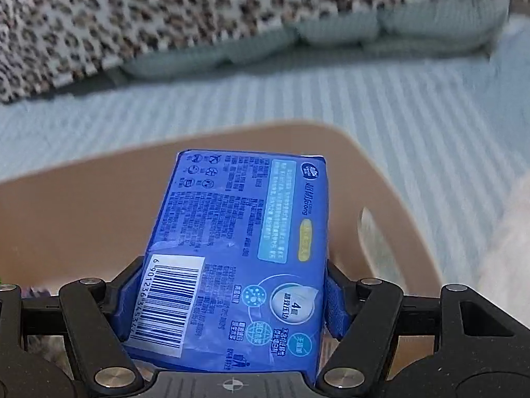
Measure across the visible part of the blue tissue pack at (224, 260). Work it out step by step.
Actual size ≈ 5.8 cm
Opposite edges: (144, 254), (326, 269)
Size in pixels = √((326 − 144)² + (269 − 254)²) = 183 px
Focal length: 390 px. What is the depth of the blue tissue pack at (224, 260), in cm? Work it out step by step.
Depth = focal length × actual size ÷ size in pixels = 390 × 5.8 ÷ 183 = 12.4 cm
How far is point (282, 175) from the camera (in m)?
0.136
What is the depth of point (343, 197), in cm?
23.5
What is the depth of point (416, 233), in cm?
15.0
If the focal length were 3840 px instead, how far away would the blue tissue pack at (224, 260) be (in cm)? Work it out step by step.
Depth = focal length × actual size ÷ size in pixels = 3840 × 5.8 ÷ 183 = 121.7 cm
